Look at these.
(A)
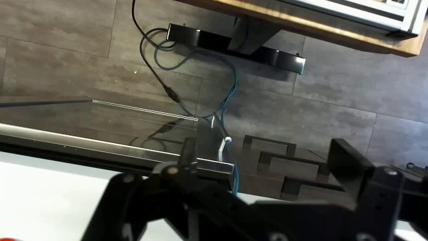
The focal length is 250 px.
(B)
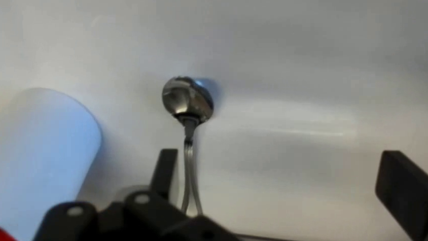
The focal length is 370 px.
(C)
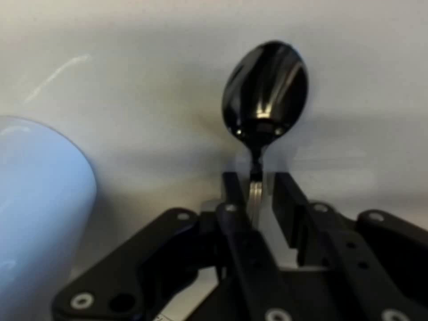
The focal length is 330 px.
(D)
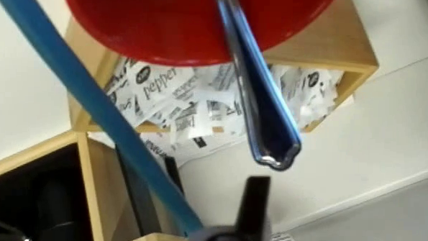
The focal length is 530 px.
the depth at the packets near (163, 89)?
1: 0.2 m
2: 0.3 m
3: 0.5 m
2
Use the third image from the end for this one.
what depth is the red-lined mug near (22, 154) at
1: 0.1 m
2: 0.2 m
2
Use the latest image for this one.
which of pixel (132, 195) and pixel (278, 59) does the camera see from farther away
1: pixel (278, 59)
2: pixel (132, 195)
2
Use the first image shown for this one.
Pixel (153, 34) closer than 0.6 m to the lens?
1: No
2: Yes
1
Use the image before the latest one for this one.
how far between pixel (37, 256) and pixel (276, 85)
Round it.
0.1 m
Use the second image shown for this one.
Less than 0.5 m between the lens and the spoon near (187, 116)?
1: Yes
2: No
1
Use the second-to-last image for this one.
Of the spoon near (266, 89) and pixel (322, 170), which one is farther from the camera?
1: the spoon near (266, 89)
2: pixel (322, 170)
2
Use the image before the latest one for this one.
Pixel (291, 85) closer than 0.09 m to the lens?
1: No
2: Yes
1
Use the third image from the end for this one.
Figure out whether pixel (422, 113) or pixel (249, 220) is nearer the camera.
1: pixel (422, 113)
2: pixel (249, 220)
1
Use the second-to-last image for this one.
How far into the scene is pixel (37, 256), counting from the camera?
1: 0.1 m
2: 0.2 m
1
